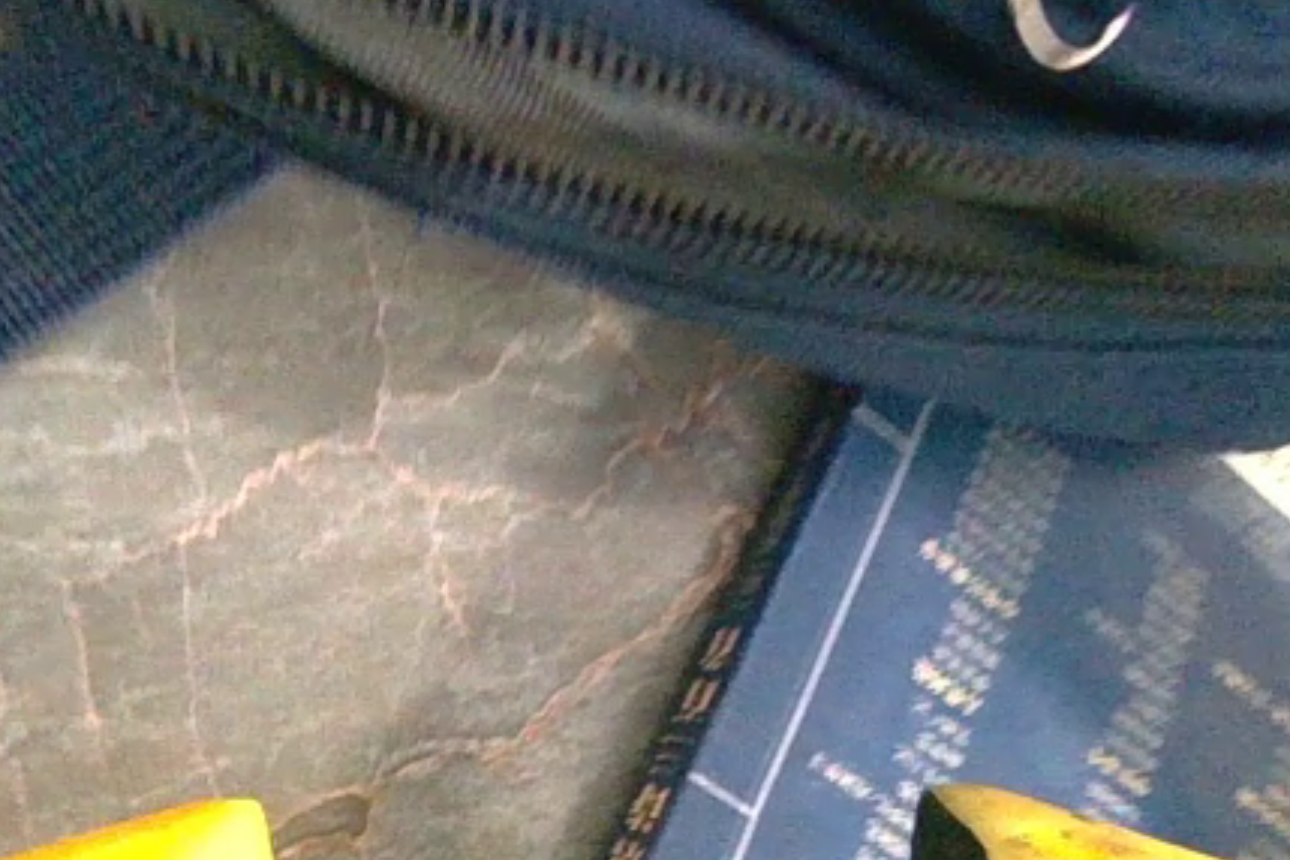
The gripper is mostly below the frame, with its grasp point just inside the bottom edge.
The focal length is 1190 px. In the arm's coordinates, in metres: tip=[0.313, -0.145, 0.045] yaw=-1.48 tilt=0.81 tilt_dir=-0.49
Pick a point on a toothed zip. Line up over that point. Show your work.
Toothed zip: at (527, 58)
Where the gripper would land: (426, 807)
Error right in the picture: about -0.010 m (as if seen from straight overhead; perspective puts the point's pixel right of the landing spot)
Error up in the picture: about 0.060 m
Picture right, in the arm's axes = (cos(yaw), sin(yaw)) = (cos(-1.48), sin(-1.48)) = (0.091, -0.996)
Picture up, in the arm's axes = (-sin(yaw), cos(yaw)) = (0.996, 0.091)
Move = error right * picture right + error up * picture up = -0.010 * (0.091, -0.996) + 0.060 * (0.996, 0.091) = (0.059, 0.015) m
New position = tip + move = (0.313, -0.145) + (0.059, 0.015) = (0.372, -0.130) m
Length of the move = sqrt(0.059^2 + 0.015^2) = 0.061 m
Already lined up (within 0.02 m)? 0.061 >= 0.02, so no
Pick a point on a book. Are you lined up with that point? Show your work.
Book: at (1068, 684)
Where the gripper would land: (426, 807)
Error right in the picture: about 0.082 m
Error up in the picture: about 0.011 m
Picture right, in the arm's axes = (cos(yaw), sin(yaw)) = (cos(-1.48), sin(-1.48)) = (0.091, -0.996)
Picture up, in the arm's axes = (-sin(yaw), cos(yaw)) = (0.996, 0.091)
Move = error right * picture right + error up * picture up = 0.082 * (0.091, -0.996) + 0.011 * (0.996, 0.091) = (0.018, -0.081) m
New position = tip + move = (0.313, -0.145) + (0.018, -0.081) = (0.331, -0.226) m
Length of the move = sqrt(0.018^2 + (-0.081)^2) = 0.083 m
Lined up (within 0.02 m)? 0.083 >= 0.02, so no
